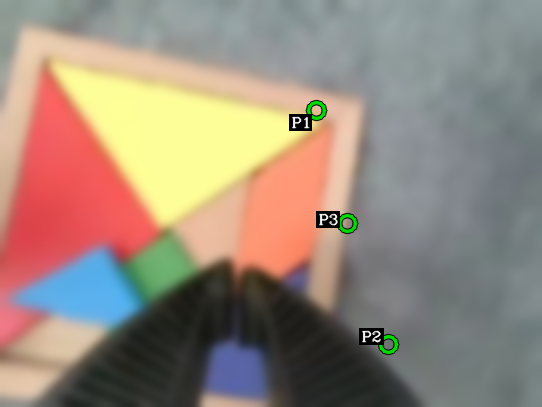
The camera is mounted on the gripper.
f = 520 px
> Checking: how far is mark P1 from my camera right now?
191 millimeters.
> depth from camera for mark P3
198 millimeters.
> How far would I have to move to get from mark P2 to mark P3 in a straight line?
47 millimeters.
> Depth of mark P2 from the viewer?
198 millimeters.
